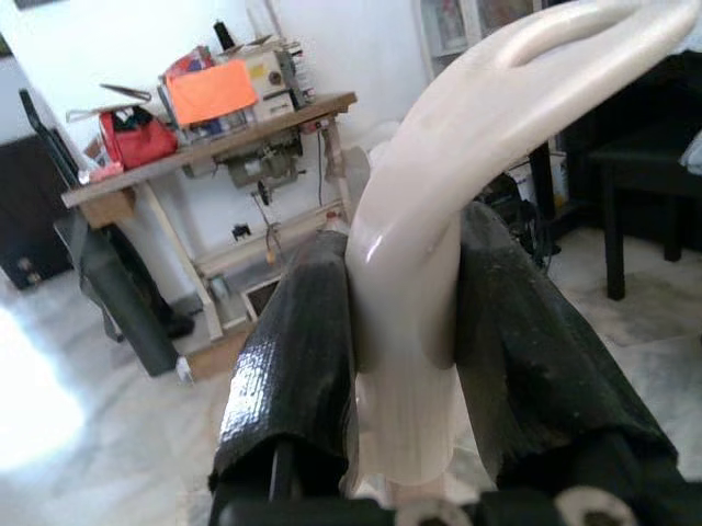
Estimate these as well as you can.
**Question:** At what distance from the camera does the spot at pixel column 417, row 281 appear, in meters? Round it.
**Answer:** 0.07

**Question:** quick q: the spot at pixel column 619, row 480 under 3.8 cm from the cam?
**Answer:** No

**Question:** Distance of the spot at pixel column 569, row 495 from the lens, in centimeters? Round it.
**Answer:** 8

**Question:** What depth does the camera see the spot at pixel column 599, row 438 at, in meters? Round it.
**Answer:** 0.09

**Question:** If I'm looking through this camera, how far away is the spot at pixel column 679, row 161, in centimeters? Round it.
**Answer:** 93

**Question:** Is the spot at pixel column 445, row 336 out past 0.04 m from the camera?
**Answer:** Yes

